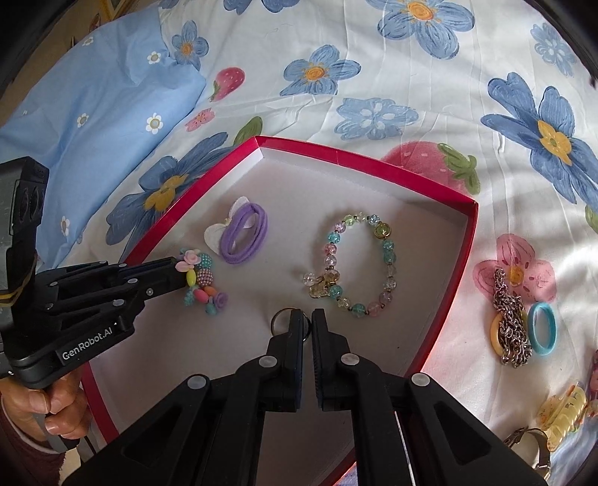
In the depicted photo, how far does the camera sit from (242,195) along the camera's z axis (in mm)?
201

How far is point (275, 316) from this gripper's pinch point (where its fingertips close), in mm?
19

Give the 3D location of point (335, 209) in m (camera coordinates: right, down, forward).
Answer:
(0.024, -0.034, 0.167)

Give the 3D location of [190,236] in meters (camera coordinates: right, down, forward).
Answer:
(-0.102, -0.018, 0.189)

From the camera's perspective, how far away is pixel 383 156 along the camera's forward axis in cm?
22.1

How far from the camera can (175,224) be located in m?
0.183

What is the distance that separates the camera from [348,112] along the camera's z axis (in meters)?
0.272

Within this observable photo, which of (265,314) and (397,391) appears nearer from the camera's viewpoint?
(397,391)

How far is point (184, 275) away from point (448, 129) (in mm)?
318

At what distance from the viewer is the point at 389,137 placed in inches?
9.19

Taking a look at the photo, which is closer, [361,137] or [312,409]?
[312,409]

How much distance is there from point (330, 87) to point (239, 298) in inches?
13.76

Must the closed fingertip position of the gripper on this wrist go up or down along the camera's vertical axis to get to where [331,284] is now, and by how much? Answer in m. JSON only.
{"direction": "up", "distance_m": 0.020}

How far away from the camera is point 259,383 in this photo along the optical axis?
6.6cm

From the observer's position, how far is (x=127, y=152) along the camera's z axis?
36.4 centimetres

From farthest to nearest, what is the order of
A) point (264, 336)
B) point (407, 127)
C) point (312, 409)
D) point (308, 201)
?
point (407, 127), point (308, 201), point (264, 336), point (312, 409)

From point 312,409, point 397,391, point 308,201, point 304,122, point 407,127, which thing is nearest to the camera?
point 397,391

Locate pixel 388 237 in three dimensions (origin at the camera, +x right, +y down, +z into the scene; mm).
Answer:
(55, -12, 142)

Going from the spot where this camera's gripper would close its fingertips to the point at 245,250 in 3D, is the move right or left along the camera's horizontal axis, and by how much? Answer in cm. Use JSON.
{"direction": "left", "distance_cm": 4.2}

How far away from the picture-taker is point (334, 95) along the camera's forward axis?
11.52 inches

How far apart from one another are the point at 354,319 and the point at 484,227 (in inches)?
5.42

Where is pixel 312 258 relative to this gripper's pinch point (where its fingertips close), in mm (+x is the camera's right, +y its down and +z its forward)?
(5, -35, 21)

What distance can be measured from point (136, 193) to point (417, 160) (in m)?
0.415

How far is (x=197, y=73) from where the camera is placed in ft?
1.352

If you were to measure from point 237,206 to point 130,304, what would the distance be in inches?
4.03

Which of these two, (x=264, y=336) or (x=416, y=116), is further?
(x=416, y=116)

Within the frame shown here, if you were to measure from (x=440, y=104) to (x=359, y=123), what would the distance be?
13.4 cm
